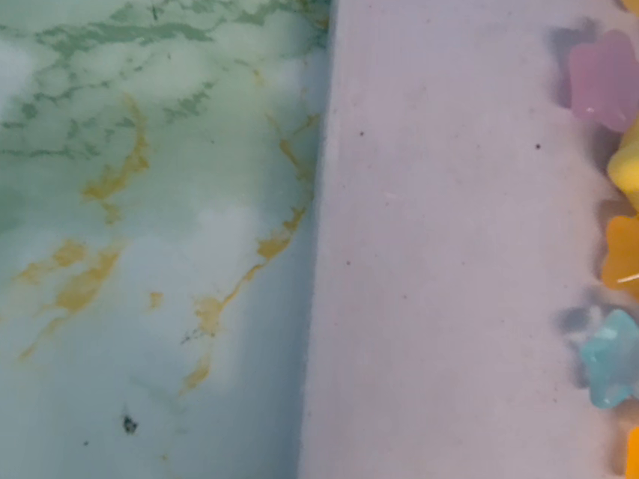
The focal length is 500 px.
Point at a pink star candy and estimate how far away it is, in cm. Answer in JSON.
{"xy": [610, 82], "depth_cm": 11.9}
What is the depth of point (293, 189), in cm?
10.4
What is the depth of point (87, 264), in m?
0.10
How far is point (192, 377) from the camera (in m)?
0.10
